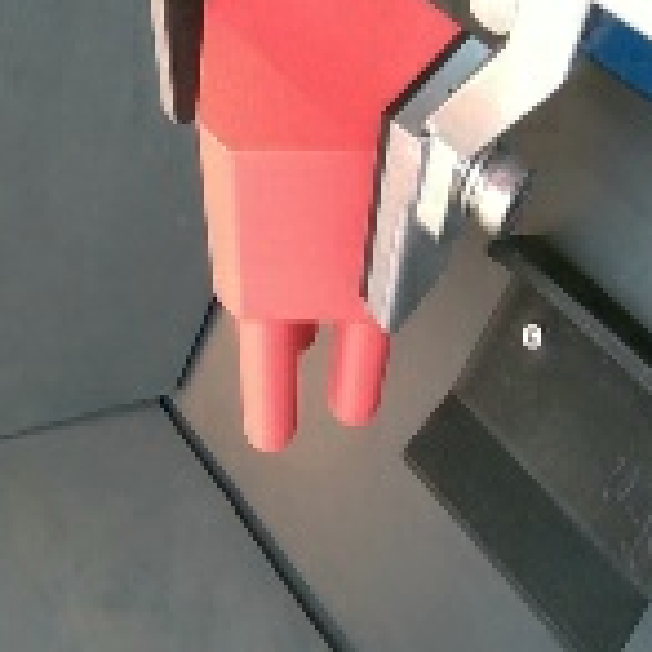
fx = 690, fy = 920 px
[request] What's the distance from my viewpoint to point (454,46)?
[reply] 12.5 centimeters
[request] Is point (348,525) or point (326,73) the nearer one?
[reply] point (326,73)
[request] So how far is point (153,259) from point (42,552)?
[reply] 16.9 centimeters
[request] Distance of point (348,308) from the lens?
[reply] 14.7 centimeters
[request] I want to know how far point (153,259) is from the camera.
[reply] 45.0 centimeters
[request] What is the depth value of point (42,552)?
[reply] 45.8 centimeters
